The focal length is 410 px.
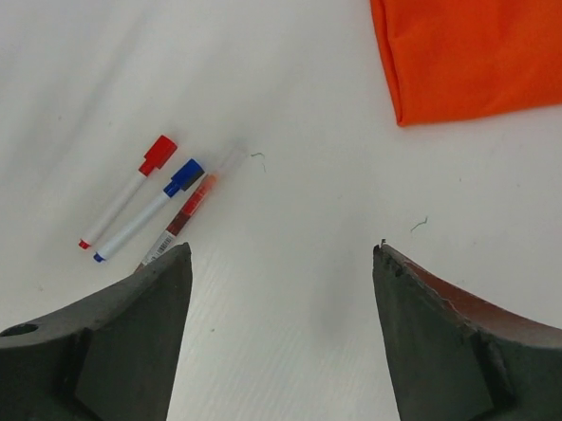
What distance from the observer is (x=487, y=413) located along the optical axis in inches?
2.58

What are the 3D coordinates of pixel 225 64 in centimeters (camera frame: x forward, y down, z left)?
(34.2, -12.3, 4.6)

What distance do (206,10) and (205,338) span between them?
27.2 centimetres

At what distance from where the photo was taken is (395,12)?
1.078ft

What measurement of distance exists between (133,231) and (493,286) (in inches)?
10.57

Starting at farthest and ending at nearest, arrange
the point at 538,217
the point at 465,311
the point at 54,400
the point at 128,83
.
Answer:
the point at 128,83 → the point at 538,217 → the point at 465,311 → the point at 54,400

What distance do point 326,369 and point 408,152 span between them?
0.175 metres

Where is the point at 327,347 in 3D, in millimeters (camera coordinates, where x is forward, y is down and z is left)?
(291, 97, -33)

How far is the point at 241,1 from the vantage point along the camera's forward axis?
1.164 ft

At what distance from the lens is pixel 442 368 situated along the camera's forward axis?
0.083 metres

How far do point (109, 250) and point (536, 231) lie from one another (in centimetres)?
31.9

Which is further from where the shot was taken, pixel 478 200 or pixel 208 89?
pixel 208 89

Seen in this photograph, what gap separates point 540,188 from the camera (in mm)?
311

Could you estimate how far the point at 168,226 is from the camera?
306 mm

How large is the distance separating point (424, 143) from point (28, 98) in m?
0.327

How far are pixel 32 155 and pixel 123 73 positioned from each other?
99mm

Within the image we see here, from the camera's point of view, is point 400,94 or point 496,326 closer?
point 496,326

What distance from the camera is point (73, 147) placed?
1.082ft

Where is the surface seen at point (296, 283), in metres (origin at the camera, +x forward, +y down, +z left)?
(0.301, 0.053, -0.012)

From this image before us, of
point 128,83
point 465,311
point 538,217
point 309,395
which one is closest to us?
point 465,311

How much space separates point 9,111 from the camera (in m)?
0.339

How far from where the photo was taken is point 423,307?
0.305 feet

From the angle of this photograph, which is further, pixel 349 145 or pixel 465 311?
pixel 349 145
